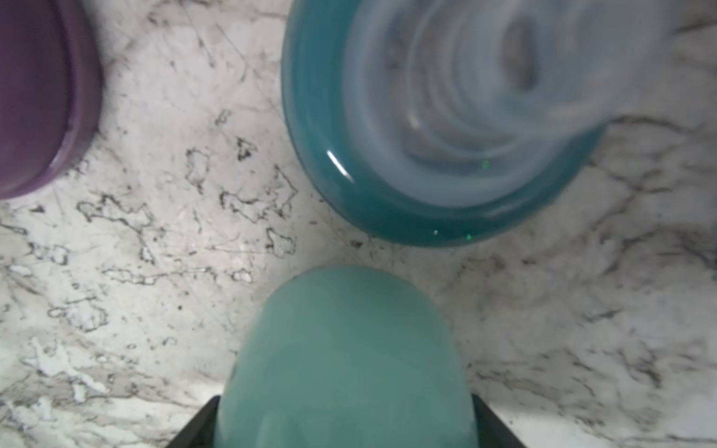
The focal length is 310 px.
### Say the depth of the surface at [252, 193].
3.4 in.

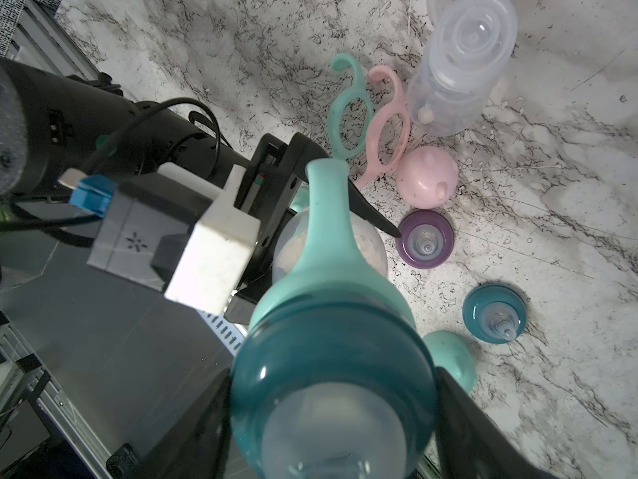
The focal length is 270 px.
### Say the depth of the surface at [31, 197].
5.3 in.

